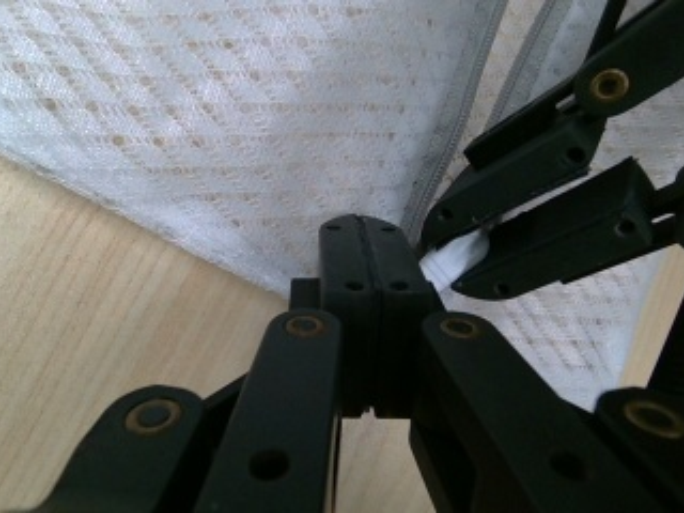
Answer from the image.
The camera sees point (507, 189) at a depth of 0.09 meters.
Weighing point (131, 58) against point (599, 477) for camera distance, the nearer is point (599, 477).
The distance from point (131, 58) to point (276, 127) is 0.03 meters.
